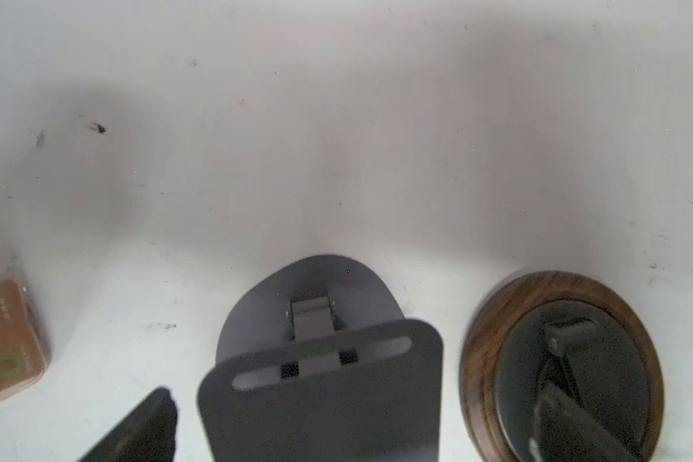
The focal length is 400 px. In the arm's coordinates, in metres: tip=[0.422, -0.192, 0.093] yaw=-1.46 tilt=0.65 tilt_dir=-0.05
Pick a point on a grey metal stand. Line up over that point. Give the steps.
Grey metal stand: at (315, 446)
Where the gripper would land: (347, 403)
Offset right in the image ≈ -0.007 m
Offset up in the image ≈ -0.011 m
Image right, in the arm's axes = (cos(yaw), sin(yaw)) = (cos(-1.46), sin(-1.46)) = (0.111, -0.994)
Image up, in the arm's axes = (-sin(yaw), cos(yaw)) = (0.994, 0.111)
Move = offset right × image right + offset up × image up = -0.007 × (0.111, -0.994) + (-0.011) × (0.994, 0.111) = (-0.012, 0.006) m
Target = tip + move = (0.422, -0.192) + (-0.012, 0.006) = (0.410, -0.186) m
Distance to move = √((-0.012)² + 0.006²) = 0.013 m
Already lined up (within 0.02 m)? 0.013 < 0.02, so yes
